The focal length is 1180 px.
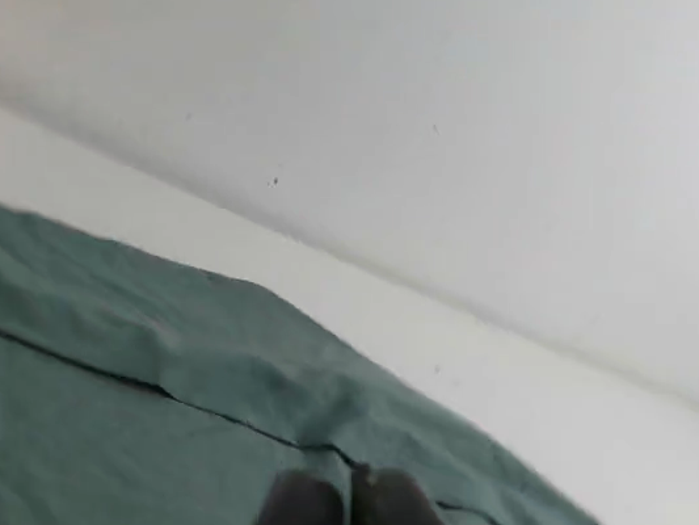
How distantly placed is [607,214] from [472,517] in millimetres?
365

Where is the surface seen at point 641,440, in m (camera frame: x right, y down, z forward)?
(0.256, 0.156, 1.044)

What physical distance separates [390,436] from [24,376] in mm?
226

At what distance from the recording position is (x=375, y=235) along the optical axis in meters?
0.94

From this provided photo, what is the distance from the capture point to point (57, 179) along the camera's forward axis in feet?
2.50

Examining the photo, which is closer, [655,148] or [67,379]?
[67,379]

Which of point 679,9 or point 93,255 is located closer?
point 93,255

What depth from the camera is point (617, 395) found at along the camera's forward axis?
1115 millimetres

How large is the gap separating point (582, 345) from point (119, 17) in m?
0.52

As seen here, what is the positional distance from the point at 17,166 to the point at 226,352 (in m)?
0.20

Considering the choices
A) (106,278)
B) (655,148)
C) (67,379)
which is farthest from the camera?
(655,148)

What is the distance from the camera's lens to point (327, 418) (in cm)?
66.9

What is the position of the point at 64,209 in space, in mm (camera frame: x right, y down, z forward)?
(-178, -33, 736)

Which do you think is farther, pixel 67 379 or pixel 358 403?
pixel 358 403

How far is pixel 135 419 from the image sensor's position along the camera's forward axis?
599 mm

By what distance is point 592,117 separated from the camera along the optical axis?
0.93m

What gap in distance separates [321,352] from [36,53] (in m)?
0.28

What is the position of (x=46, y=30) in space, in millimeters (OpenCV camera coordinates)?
(-202, -155, 786)

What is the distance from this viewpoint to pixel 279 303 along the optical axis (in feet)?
2.61

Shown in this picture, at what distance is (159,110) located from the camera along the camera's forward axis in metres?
0.84

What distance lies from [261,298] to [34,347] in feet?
0.71

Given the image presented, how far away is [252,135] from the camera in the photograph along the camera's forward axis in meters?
0.87

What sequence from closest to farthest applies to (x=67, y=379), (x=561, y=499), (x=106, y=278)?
1. (x=67, y=379)
2. (x=106, y=278)
3. (x=561, y=499)
